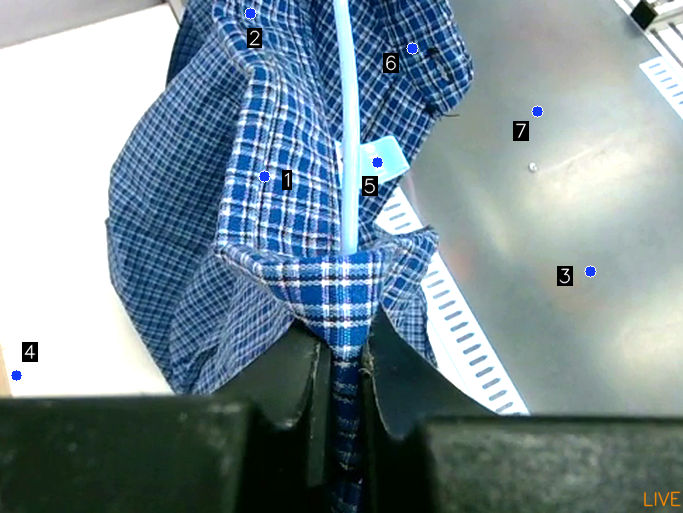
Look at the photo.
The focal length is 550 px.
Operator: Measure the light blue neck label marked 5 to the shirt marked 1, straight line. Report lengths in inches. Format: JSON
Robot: {"answer_in": 1.8}
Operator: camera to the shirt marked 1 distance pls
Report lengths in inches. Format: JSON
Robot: {"answer_in": 5.6}
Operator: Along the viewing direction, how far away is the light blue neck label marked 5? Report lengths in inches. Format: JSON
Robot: {"answer_in": 6.8}
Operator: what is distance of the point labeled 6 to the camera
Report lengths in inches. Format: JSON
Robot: {"answer_in": 7.5}
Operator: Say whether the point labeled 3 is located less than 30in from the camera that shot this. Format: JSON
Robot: {"answer": true}
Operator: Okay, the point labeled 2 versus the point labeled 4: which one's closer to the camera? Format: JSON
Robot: {"answer": "point labeled 2"}
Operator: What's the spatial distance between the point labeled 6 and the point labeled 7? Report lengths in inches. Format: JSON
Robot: {"answer_in": 17.9}
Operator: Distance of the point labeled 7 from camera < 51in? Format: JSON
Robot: {"answer": true}
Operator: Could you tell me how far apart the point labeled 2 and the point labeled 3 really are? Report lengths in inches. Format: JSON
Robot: {"answer_in": 18.0}
